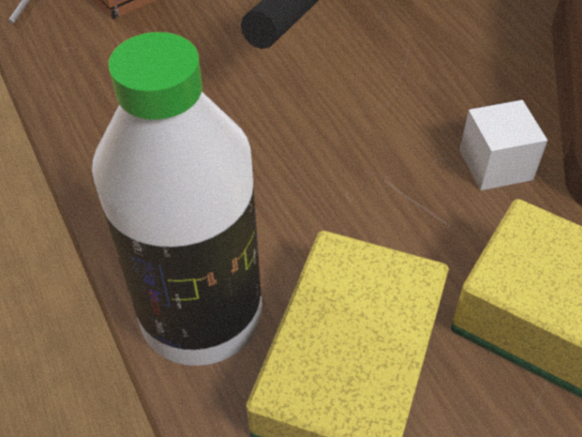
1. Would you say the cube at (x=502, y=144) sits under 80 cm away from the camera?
Yes.
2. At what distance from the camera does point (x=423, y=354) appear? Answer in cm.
33.6
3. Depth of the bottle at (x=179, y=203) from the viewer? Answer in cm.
28.0
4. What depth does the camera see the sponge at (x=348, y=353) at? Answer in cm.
33.5
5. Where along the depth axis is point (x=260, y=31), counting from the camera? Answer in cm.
42.0
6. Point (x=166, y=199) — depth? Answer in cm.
27.8
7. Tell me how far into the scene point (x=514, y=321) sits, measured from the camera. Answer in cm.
34.3
